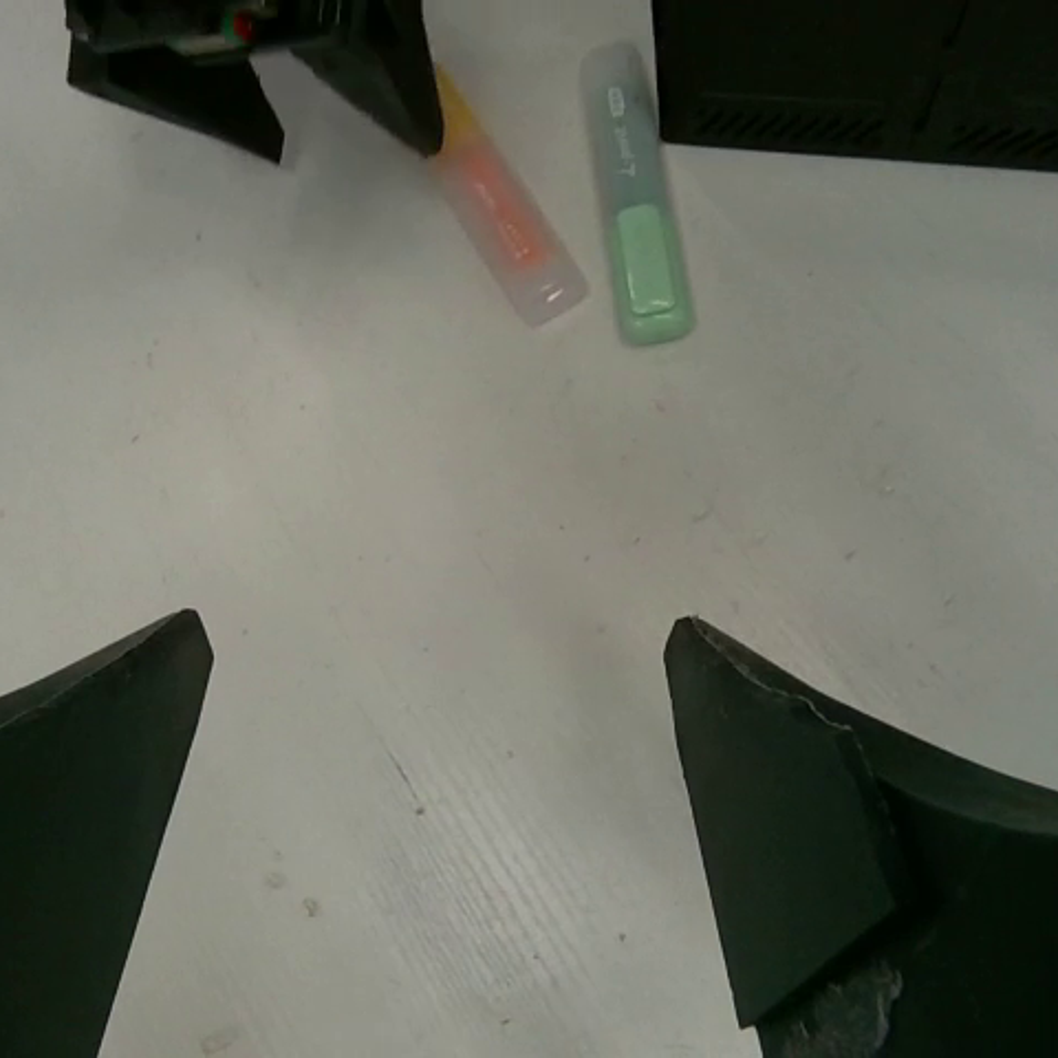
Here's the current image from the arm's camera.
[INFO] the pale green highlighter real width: 0.9 inches.
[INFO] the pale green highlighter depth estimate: 11.3 inches.
